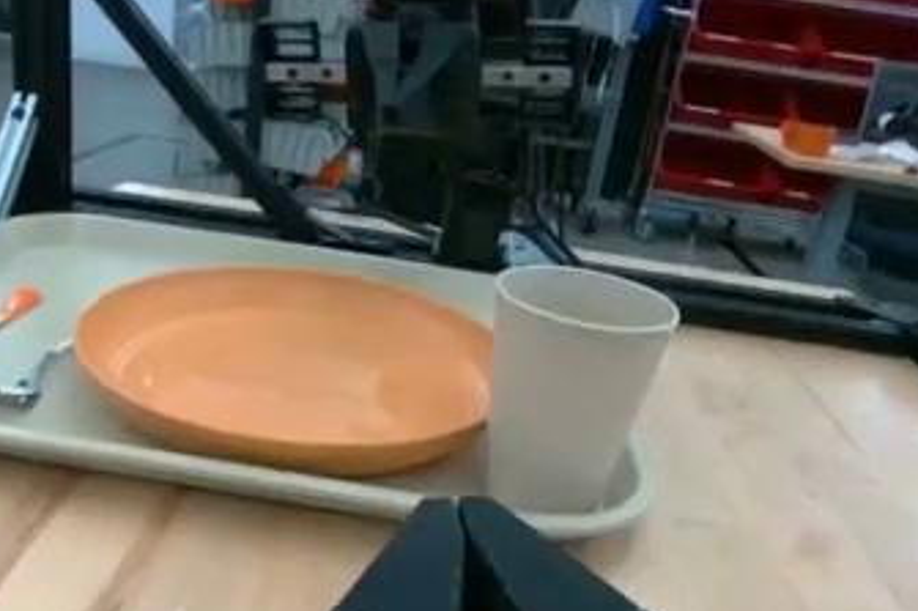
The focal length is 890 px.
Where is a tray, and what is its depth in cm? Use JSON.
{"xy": [72, 253], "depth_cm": 64.4}
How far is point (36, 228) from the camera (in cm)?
64.5
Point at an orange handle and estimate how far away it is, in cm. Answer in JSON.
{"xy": [23, 297], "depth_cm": 55.6}
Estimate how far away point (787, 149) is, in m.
2.100
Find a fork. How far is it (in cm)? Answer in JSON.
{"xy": [23, 390], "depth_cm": 45.0}
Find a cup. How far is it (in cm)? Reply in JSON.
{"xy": [535, 445], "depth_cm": 38.4}
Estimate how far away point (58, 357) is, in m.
0.497
